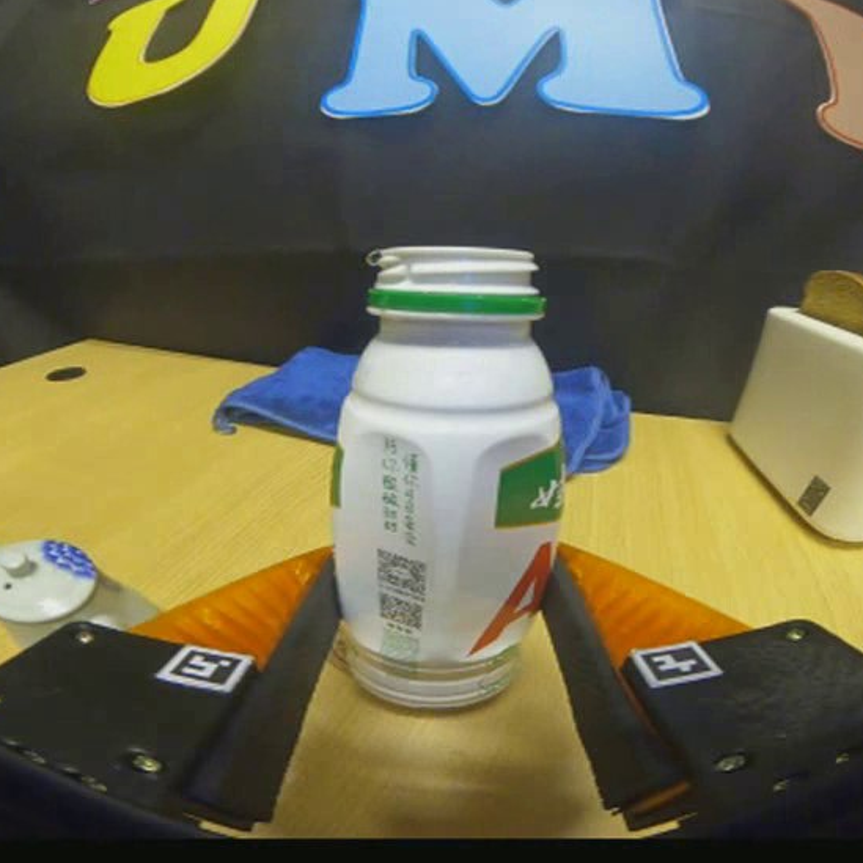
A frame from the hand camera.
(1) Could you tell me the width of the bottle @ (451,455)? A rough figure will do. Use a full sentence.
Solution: A gripper closing on the bottle @ (451,455) needs an opening of about 2in.
